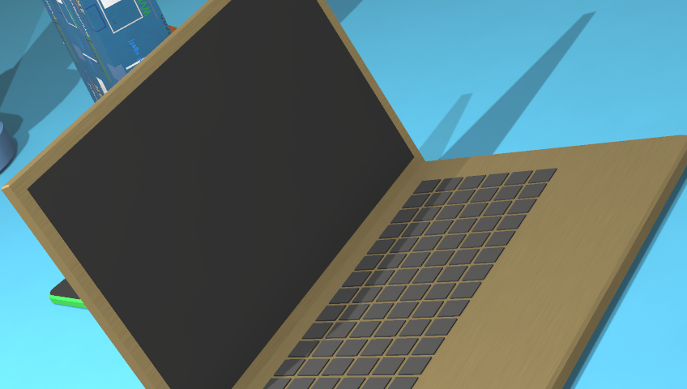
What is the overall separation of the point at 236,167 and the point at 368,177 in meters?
0.131

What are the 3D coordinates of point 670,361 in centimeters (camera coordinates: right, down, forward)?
(18.0, 9.2, 86.5)

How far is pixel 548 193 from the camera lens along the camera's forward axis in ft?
3.481

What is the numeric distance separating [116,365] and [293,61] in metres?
0.250

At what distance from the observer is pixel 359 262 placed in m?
1.078

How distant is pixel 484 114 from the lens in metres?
1.240

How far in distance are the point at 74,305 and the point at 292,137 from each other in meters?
0.261

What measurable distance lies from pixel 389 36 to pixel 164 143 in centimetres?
52.1

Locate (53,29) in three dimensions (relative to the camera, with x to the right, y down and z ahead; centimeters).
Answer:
(-36.2, -20.5, 195.7)

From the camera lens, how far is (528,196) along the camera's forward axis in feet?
3.497

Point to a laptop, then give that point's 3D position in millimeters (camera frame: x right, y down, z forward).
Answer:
(326,222), at (-12, 19, 1084)

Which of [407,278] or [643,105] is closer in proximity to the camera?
[407,278]

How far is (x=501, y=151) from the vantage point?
1.172m

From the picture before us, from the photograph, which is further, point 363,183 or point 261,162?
point 363,183

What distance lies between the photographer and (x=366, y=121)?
3.743 feet

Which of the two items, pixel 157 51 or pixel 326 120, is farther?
pixel 326 120

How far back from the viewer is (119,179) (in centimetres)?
95.5

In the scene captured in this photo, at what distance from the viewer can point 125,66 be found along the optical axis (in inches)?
53.20
